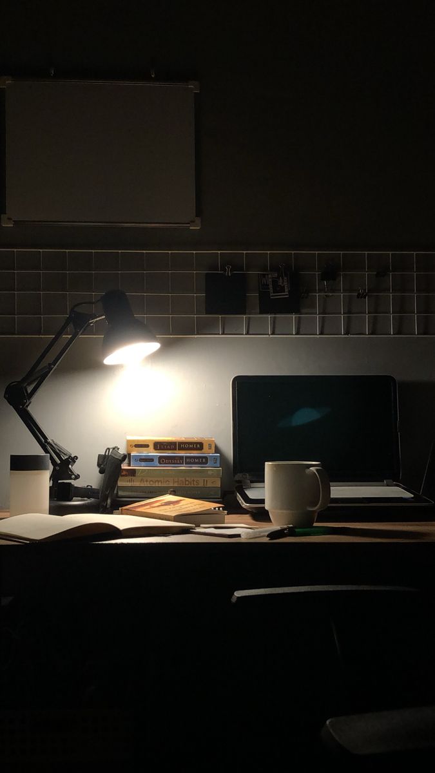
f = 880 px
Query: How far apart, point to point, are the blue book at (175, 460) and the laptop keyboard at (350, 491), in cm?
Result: Approx. 35.4 centimeters.
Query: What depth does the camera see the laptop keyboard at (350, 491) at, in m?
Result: Approx. 1.736 meters.
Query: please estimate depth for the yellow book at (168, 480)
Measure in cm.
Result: Approx. 175.3 centimeters.
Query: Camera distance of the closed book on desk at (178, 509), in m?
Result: Approx. 1.542 meters.
